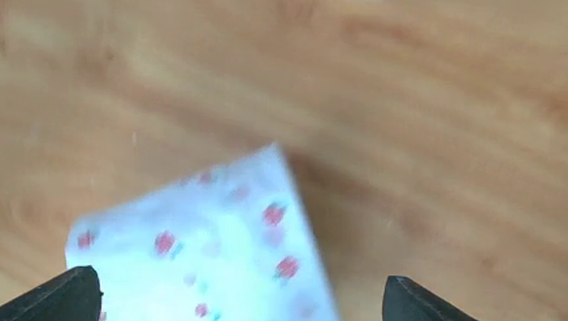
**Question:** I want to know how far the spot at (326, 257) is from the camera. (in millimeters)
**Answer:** 347 mm

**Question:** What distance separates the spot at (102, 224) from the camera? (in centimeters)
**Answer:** 26.9 cm

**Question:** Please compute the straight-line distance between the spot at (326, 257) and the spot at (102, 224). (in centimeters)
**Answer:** 14.3 cm

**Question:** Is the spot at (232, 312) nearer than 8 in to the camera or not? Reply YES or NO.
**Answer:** NO

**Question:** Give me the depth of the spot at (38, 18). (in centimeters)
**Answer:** 38.2 cm

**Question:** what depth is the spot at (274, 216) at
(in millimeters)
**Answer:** 251 mm

